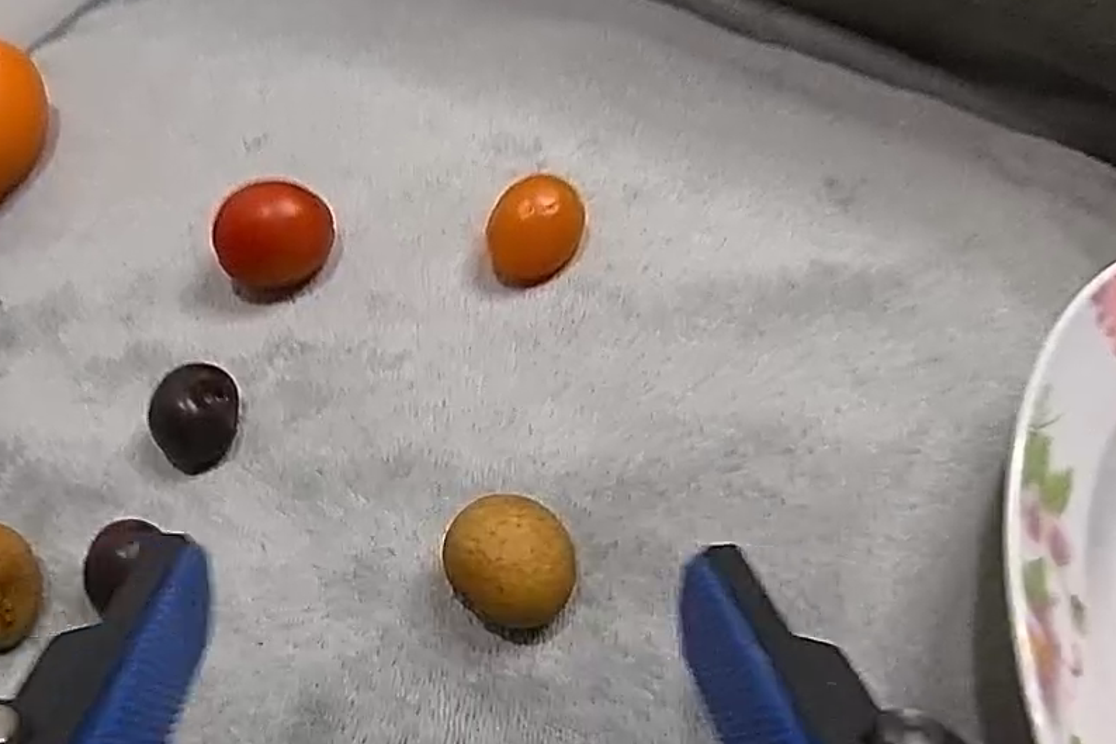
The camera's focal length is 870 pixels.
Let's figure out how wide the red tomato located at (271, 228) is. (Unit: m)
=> around 0.034m
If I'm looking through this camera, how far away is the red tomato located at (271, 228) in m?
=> around 0.227m
